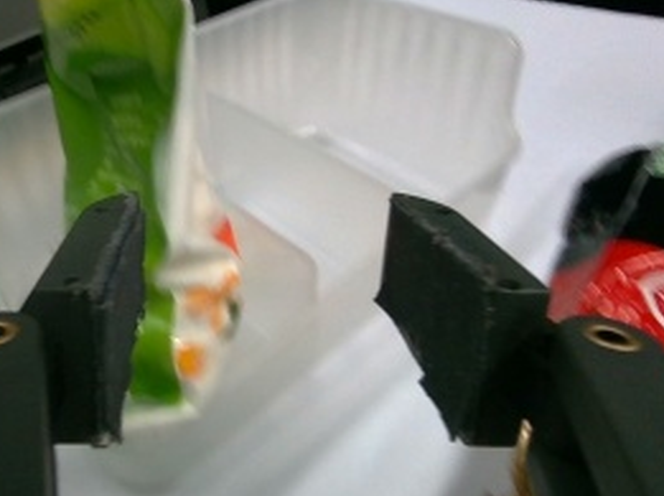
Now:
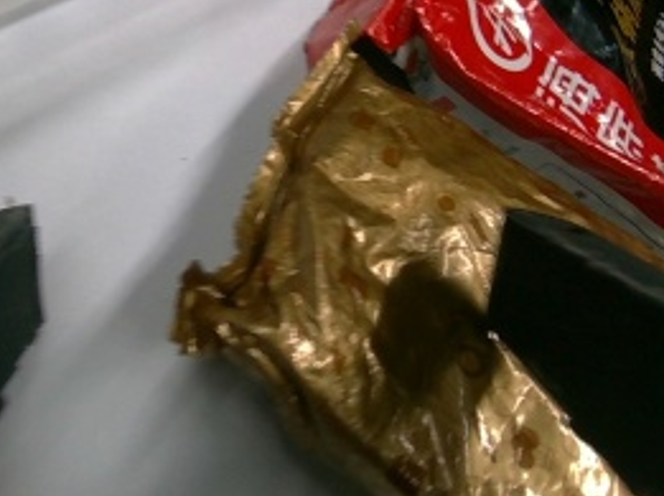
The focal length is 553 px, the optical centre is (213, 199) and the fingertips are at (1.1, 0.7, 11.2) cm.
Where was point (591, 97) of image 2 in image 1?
out of view
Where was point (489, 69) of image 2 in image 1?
out of view
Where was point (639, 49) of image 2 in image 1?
out of view
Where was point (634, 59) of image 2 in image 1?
out of view
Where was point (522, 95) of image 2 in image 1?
out of view
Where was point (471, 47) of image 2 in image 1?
[661, 332]
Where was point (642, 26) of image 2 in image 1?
out of view
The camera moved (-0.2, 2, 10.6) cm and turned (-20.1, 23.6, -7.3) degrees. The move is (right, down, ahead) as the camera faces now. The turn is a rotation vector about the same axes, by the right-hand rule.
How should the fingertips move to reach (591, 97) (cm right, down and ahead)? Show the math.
In image 1: out of view, so can't triangulate
Depth by eye: about 14.9 cm
Right of the camera = (x - centre x) * depth / focal length = (591 - 213) * 14.9 / 553 = 10.2 cm
Down from the camera = (y - centre y) * depth / focal length = (97 - 199) * 14.9 / 553 = -2.7 cm
From the fingertips = (right, down, depth) - fingertips = (10.2, -2.7, 14.9) - (1.1, 0.7, 11.2) = (9.1, -3.4, 3.7) cm
Between the fingers? no
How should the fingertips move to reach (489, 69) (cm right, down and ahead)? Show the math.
In image 1: out of view, so can't triangulate
Depth by eye: about 13.7 cm
Right of the camera = (x - centre x) * depth / focal length = (489 - 213) * 13.7 / 553 = 6.8 cm
Down from the camera = (y - centre y) * depth / focal length = (69 - 199) * 13.7 / 553 = -3.2 cm
From the fingertips = (right, down, depth) - fingertips = (6.8, -3.2, 13.7) - (1.1, 0.7, 11.2) = (5.7, -3.9, 2.5) cm
Between the fingers? no
